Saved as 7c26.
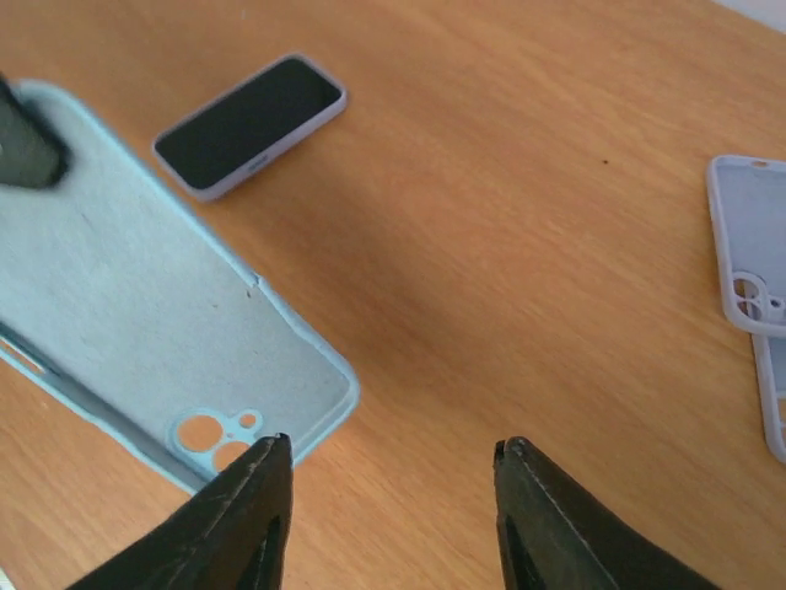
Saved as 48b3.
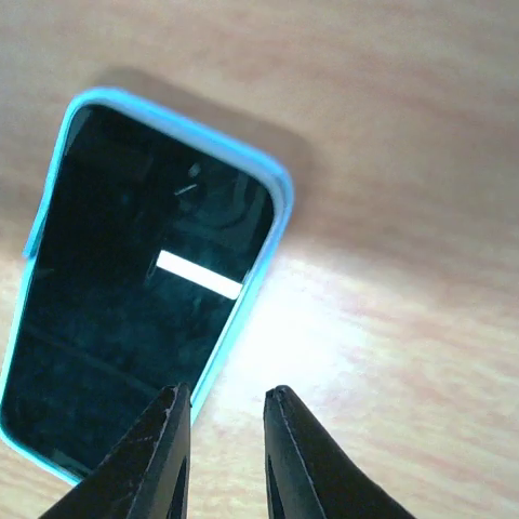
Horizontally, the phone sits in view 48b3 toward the left.
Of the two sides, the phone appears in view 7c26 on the left.
